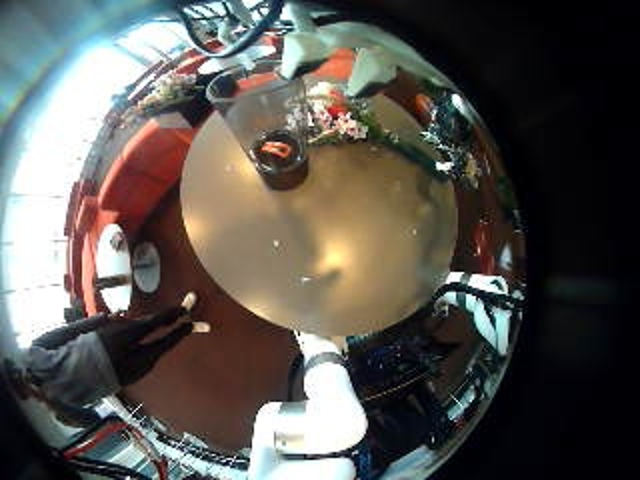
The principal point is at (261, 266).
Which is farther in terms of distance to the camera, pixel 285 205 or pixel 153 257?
pixel 153 257

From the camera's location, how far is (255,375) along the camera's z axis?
48.54 inches

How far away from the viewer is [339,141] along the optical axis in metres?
0.284

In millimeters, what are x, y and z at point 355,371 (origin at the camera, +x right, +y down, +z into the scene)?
(317, 350, 379)

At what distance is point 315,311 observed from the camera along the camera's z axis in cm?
33.1

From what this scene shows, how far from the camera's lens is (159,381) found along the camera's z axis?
166.3 cm

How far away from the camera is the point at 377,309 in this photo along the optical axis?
29.2 cm

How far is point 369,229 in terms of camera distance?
0.288 metres

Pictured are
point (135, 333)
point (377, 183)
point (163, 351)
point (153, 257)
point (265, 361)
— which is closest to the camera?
point (377, 183)

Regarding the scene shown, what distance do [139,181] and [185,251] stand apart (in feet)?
2.573

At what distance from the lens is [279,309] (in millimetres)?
353

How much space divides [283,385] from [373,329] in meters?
1.310

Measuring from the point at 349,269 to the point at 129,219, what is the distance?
1.850 meters

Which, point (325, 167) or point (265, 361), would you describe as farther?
point (265, 361)

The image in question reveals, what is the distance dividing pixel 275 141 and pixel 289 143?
2.2 centimetres

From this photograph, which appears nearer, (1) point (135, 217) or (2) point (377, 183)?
(2) point (377, 183)

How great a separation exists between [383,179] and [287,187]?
249 millimetres

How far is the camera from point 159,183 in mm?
1116

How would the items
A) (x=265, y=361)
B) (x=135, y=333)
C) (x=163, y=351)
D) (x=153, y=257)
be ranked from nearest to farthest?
1. (x=135, y=333)
2. (x=163, y=351)
3. (x=265, y=361)
4. (x=153, y=257)

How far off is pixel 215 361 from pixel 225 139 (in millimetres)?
1707

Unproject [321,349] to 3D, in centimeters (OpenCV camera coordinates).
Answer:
(14.1, 19.2, 30.4)

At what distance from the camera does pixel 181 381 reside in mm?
1510

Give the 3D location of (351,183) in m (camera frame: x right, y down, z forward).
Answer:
(0.215, -0.197, 0.291)
